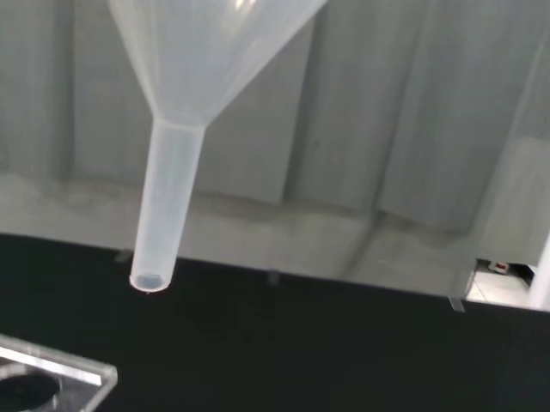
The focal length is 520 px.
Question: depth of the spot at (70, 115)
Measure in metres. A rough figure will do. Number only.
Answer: 1.05

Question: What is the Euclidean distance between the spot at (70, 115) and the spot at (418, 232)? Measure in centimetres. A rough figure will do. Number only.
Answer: 78

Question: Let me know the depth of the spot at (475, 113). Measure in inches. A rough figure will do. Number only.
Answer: 42

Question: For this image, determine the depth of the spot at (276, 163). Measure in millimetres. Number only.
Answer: 1081

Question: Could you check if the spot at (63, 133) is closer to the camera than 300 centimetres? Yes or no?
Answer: yes

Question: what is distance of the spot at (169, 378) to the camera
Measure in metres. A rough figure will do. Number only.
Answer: 0.60

